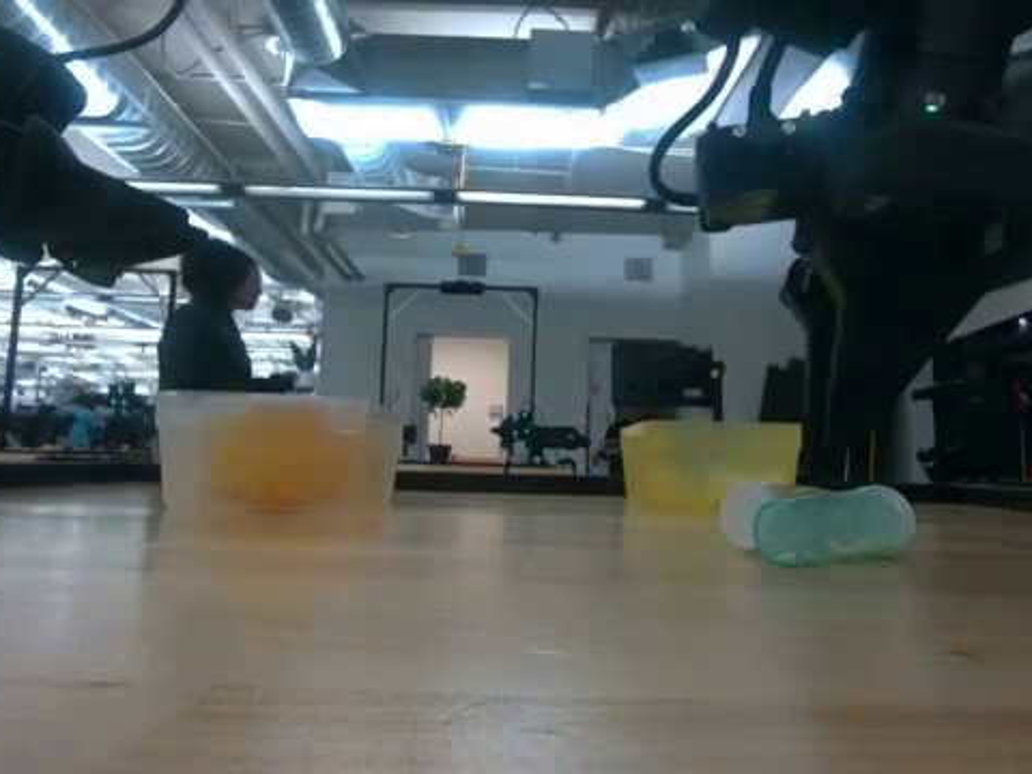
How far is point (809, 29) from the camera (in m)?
0.28
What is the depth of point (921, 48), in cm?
27.5
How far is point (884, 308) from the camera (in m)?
0.26
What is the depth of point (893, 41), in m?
0.28
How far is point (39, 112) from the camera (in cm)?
38.8
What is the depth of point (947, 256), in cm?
23.8
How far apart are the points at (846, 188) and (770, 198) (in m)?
0.09
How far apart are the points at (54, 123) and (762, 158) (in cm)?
38.9
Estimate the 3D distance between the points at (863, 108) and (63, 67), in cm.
40.7
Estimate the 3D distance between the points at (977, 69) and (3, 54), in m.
0.46
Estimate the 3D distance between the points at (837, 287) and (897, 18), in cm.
11.8
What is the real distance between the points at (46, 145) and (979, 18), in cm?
42.0
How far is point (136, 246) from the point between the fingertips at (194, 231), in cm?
4.2
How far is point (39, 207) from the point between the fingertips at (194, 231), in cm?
7.2
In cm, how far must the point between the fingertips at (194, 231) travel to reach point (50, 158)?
7.3
